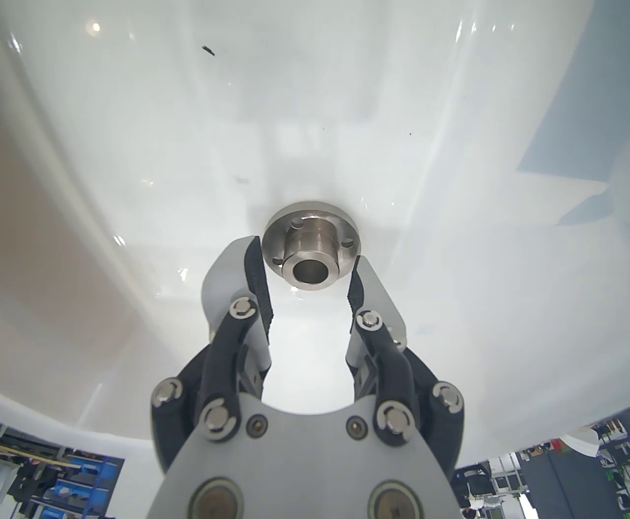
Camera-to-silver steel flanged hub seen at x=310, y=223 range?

121 millimetres

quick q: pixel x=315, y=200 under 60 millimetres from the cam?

no

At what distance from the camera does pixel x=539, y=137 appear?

96 millimetres

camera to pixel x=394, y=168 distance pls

110 millimetres

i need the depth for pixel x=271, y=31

77 millimetres

